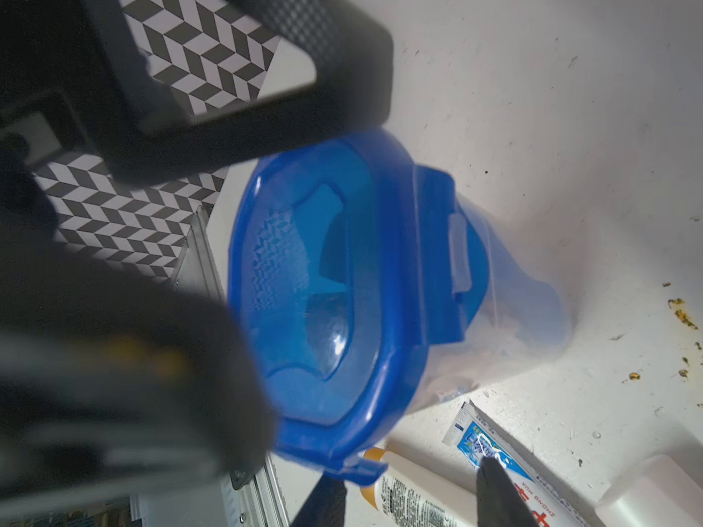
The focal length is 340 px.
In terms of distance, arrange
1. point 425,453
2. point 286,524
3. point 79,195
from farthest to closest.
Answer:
1. point 79,195
2. point 286,524
3. point 425,453

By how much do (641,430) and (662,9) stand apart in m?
0.187

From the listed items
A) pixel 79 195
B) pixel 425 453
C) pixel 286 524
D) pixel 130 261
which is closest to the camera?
pixel 425 453

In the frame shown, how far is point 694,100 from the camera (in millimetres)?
138

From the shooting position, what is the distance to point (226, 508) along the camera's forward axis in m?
0.415

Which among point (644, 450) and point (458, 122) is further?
point (458, 122)

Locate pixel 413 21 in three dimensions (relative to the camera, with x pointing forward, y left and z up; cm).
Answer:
(27.6, -5.1, 17.8)

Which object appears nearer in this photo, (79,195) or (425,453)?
(425,453)

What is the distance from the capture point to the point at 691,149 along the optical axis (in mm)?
136

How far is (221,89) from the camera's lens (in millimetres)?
499

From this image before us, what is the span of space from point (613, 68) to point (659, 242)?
8.8 centimetres

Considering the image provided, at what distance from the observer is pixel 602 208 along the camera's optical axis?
0.158 m

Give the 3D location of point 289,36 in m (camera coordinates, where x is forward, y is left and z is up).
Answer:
(0.068, 0.011, 0.039)

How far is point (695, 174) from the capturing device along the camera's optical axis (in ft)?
0.440

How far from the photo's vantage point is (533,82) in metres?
0.195

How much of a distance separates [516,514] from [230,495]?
0.452 m

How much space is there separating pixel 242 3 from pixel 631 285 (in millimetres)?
179

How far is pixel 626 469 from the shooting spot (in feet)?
0.445

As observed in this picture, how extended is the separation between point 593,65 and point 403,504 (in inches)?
10.18

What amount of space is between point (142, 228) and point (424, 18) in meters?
0.538

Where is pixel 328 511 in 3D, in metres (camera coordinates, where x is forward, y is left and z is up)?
(0.075, 0.005, -0.053)

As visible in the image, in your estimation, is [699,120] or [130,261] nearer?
[699,120]

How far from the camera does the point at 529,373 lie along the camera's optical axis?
6.72 inches
